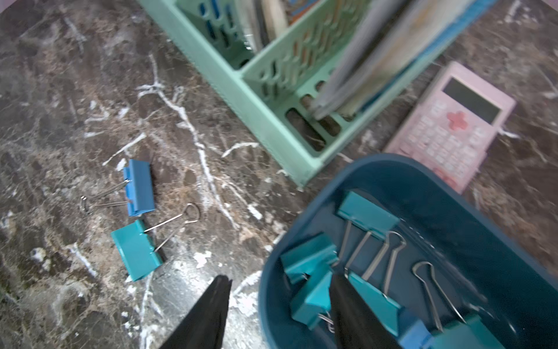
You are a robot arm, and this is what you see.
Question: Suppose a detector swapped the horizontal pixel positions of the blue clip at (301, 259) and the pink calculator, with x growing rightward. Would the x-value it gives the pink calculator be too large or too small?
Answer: Too small

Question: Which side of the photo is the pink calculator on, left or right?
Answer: Right

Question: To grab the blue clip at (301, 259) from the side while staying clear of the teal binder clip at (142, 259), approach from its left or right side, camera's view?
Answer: Right

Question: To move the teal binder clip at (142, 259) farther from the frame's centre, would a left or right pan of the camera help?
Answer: Right

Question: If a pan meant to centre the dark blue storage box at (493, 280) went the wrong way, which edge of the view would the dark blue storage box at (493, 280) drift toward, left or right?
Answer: Right

